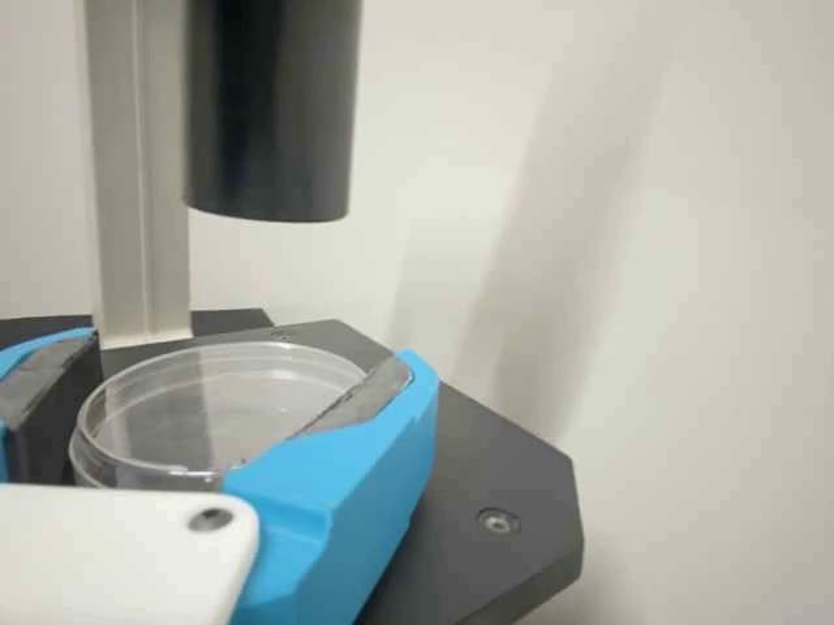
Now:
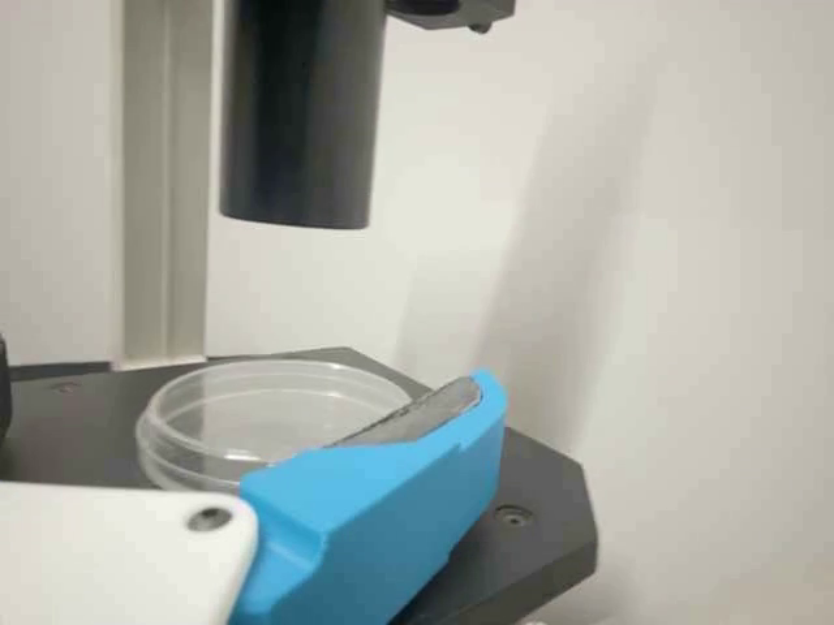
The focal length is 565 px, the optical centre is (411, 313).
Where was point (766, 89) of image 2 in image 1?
[781, 58]
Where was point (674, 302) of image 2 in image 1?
[673, 283]
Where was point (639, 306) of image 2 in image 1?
[637, 286]
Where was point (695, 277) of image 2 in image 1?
[696, 258]
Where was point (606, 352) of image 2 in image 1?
[602, 331]
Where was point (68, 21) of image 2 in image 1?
out of view
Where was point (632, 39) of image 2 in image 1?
out of view
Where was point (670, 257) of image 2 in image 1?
[671, 236]
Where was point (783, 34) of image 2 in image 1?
out of view
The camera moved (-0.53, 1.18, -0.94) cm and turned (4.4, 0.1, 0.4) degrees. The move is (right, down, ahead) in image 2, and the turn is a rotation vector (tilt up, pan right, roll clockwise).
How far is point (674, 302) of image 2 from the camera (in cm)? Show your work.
Match in image 1: (673, 283)
Lens distortion: small
Without the rotation = (673, 283) rotated by (-4.4, -0.1, -0.4) degrees = (671, 325)
Disparity in y = 325 − 302 = 23 px
Pixels from centre = 325 − 313 = 12 px
Depth = (focal length × move down − pixels from centre × move ahead) ÷ disparity = (565 × 1.18 − 12 × (-0.94)) ÷ 23 = (666.7 − (-11.28)) ÷ 23 = 677.98 ÷ 23 = 29.5 cm
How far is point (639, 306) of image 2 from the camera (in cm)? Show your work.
Match in image 1: (637, 286)
Lens distortion: small
Without the rotation = (637, 286) rotated by (-4.4, -0.1, -0.4) degrees = (636, 328)
Disparity in y = 328 − 306 = 22 px
Pixels from centre = 328 − 313 = 15 px
Depth = (focal length × move down − pixels from centre × move ahead) ÷ disparity = (565 × 1.18 − 15 × (-0.94)) ÷ 22 = (666.7 − (-14.1)) ÷ 22 = 680.8 ÷ 22 = 30.9 cm
